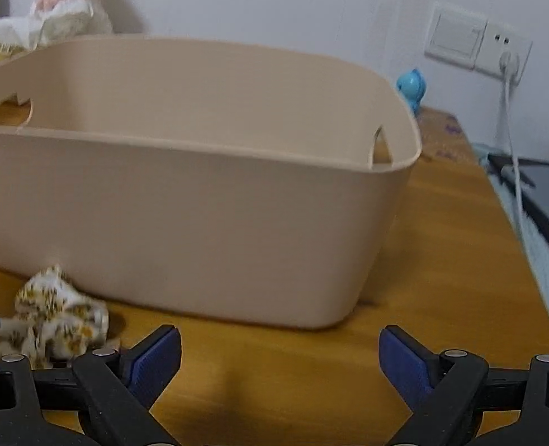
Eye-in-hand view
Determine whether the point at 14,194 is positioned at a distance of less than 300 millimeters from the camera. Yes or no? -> Yes.
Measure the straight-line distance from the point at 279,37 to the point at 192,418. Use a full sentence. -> In the real scene, the point at 279,37 and the point at 192,418 are separated by 587 millimeters, point to point.
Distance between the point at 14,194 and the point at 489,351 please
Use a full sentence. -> Measured in 3D, the distance from the point at 14,194 to the point at 489,351 is 302 millimeters.
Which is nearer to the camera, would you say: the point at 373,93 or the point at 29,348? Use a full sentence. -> Between the point at 29,348 and the point at 373,93, the nearer to the camera turns out to be the point at 29,348.
